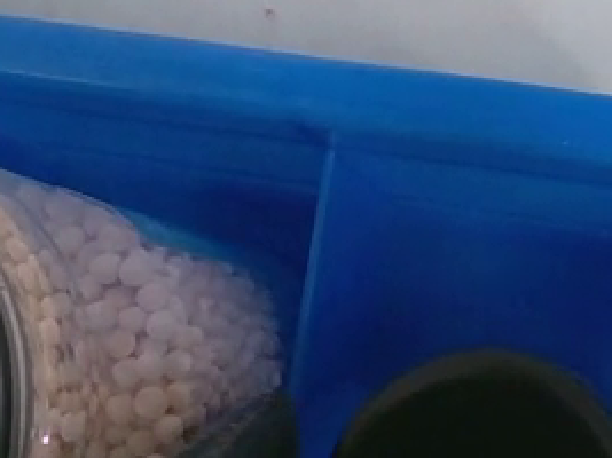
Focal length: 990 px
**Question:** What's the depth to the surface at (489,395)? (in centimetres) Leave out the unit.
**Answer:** 12.0

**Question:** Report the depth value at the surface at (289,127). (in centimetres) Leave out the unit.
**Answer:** 16.5

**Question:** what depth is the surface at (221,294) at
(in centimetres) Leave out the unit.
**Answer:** 16.5

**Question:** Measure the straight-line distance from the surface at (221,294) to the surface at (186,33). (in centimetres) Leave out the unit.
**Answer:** 11.3

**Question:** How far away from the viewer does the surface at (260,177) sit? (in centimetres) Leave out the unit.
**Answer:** 21.1

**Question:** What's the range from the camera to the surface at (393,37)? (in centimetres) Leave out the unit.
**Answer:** 24.6

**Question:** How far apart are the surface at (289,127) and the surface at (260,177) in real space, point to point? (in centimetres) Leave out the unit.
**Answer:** 4.6

